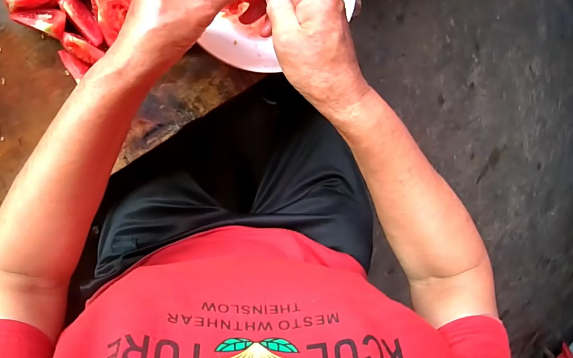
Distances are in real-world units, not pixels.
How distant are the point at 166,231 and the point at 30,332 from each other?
0.236 metres

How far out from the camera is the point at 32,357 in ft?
0.556

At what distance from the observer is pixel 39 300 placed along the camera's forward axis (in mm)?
216

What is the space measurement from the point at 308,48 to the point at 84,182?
182mm

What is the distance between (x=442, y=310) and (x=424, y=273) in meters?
0.043

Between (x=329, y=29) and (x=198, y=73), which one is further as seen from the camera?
(x=198, y=73)

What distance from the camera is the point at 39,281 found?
0.221m

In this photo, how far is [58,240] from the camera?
0.225 metres

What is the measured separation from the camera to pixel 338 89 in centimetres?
23.9

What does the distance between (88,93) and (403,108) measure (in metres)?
0.955

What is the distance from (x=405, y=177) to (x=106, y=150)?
0.727ft

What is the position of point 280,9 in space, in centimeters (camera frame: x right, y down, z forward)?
(0.0, -11.9, 23.7)

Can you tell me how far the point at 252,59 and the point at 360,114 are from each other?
133mm

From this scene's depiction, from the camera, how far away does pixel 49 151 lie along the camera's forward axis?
0.203 meters

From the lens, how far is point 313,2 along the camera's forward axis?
0.219 metres

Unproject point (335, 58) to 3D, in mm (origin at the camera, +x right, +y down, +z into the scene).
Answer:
(35, -78, 230)

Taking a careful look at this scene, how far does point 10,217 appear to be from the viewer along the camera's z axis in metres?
0.198

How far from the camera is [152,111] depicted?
0.340 m

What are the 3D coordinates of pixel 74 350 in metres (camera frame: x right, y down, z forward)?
(-0.130, 0.123, 0.192)
